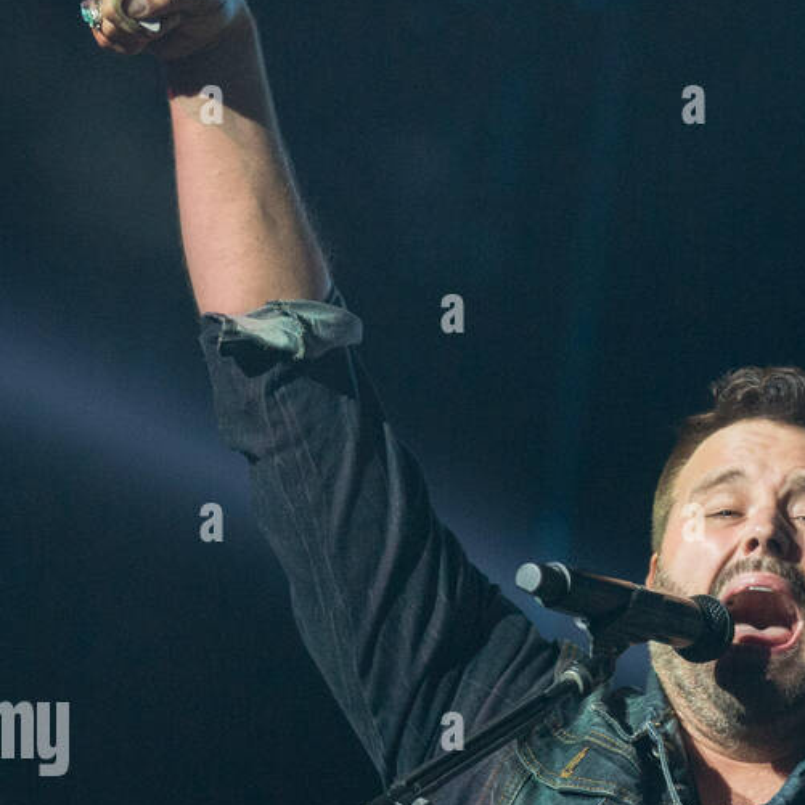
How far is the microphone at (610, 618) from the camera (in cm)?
484.8
